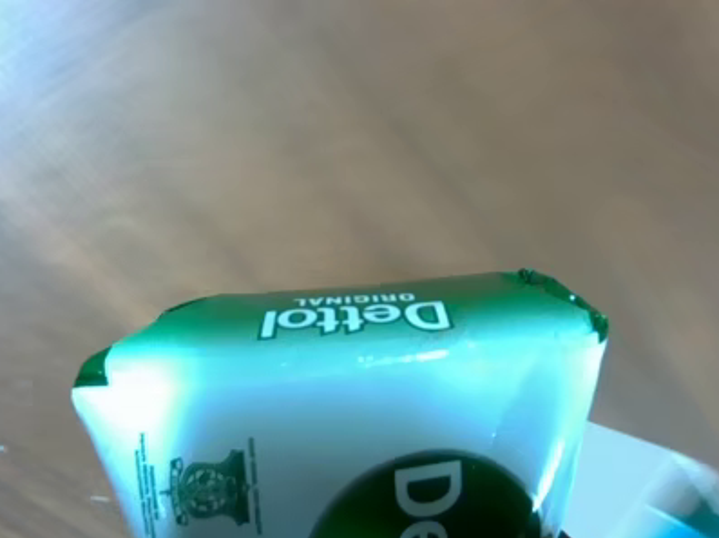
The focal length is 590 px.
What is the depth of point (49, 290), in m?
0.220
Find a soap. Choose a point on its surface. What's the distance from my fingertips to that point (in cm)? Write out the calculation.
Where the fingertips would meet: at (375, 535), depth ≈ 9.5 cm
Soap: at (345, 453), depth ≈ 6.0 cm
Forward = object depth − fingertip depth = 6.0 − 9.5 = -3.5 cm
Right of the fingertips ≈ -0.3 cm
Down from the fingertips ≈ -2.1 cm
Distance = √(forward² + right² + down²) = √((-3.5)² + (-0.3)² + (-2.1)²) = 4.1 cm
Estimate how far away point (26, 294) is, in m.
0.217
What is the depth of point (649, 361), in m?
0.347
